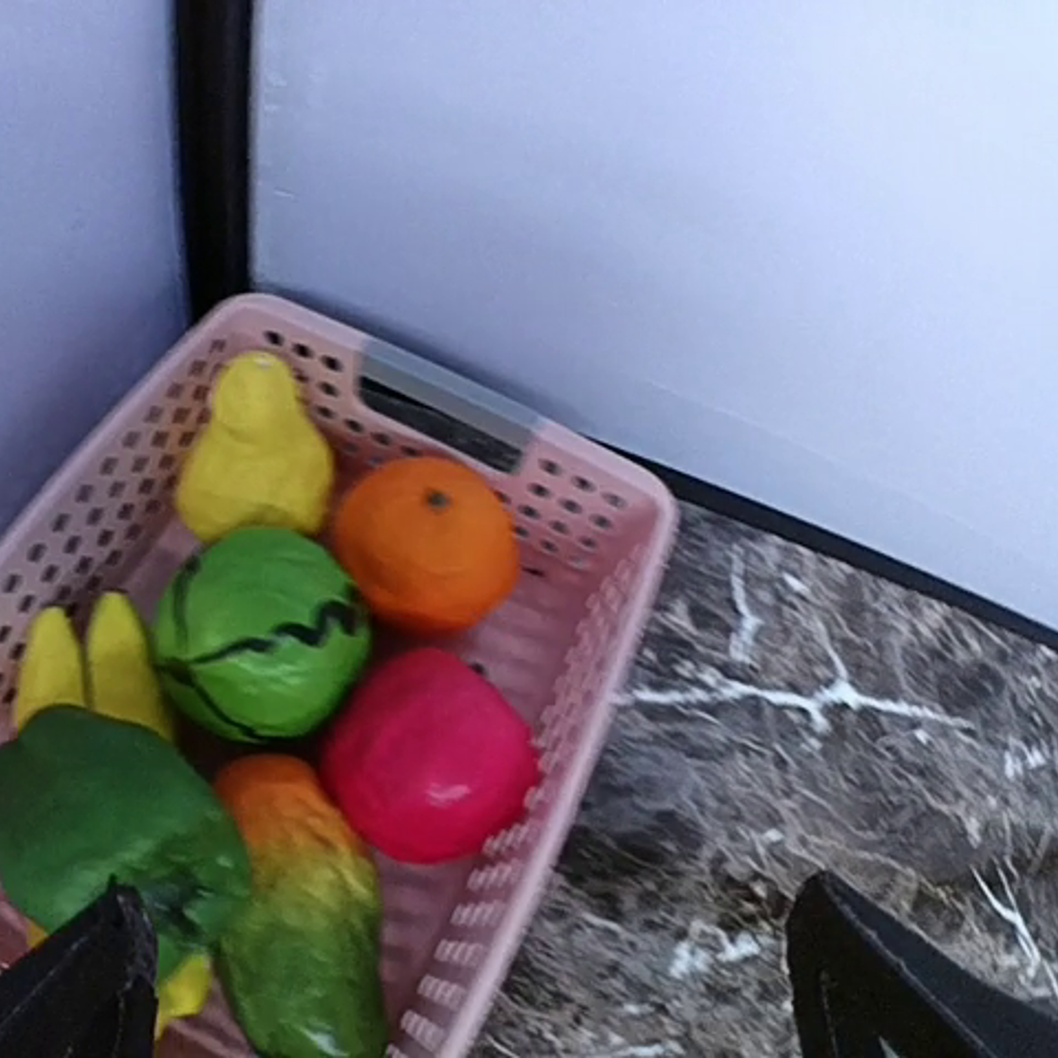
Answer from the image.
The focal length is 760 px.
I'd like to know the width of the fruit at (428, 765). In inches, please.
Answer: Around 2.7 in.
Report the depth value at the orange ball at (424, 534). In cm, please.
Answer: Around 28.5 cm.
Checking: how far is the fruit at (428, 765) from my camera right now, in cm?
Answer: Around 23.7 cm.
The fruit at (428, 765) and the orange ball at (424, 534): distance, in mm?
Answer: Around 89 mm.
